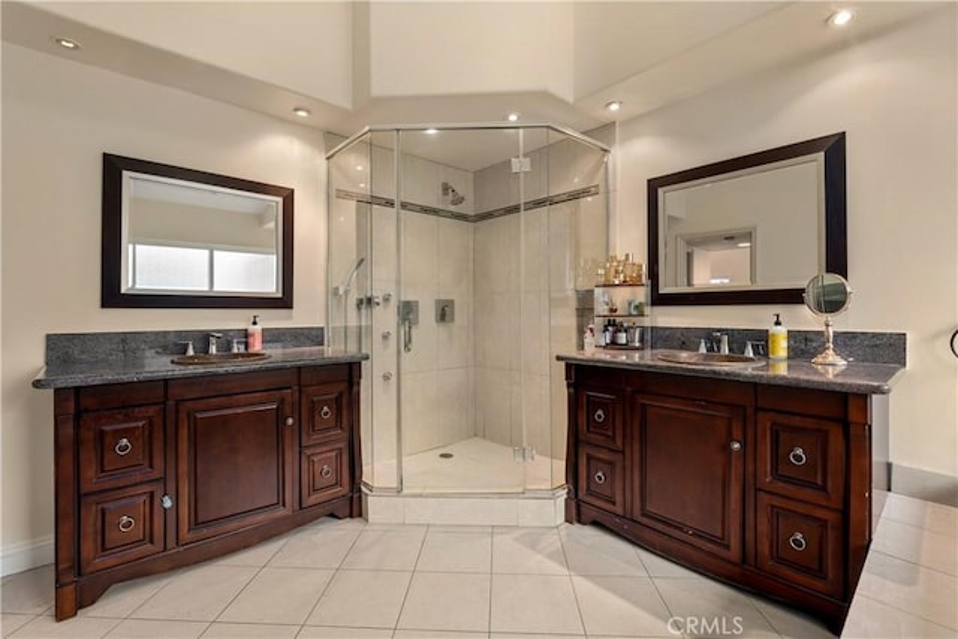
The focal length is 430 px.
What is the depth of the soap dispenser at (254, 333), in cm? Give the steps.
Endpoints: (254, 314), (254, 353)
Real size: about 22.1 cm
Size in pixels = 353 - 314 = 39 px
Depth = focal length * real size / size in pixels = 430 * 22.1 / 39 = 243.7 cm
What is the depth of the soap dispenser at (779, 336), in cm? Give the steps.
Endpoints: (777, 313), (777, 359)
Real size: about 21.9 cm
Size in pixels = 359 - 313 = 46 px
Depth = focal length * real size / size in pixels = 430 * 21.9 / 46 = 204.7 cm
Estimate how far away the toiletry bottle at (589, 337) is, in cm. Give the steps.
Endpoints: (589, 324), (589, 353)
Real size: about 17.5 cm
Size in pixels = 353 - 324 = 29 px
Depth = focal length * real size / size in pixels = 430 * 17.5 / 29 = 259.5 cm
